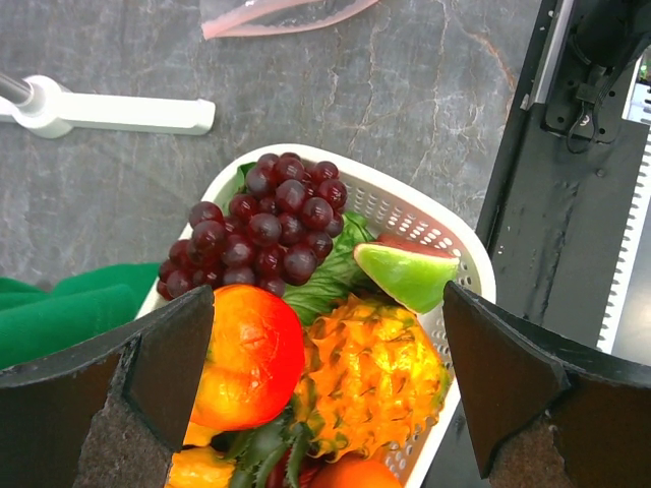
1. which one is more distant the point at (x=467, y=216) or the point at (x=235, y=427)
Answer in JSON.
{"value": "point at (x=467, y=216)"}
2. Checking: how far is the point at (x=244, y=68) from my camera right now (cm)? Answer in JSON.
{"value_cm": 42.3}
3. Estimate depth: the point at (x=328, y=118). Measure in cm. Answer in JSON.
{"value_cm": 41.1}
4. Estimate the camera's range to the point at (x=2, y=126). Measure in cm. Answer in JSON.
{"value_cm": 43.2}
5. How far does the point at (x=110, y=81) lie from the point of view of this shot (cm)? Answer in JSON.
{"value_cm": 43.1}
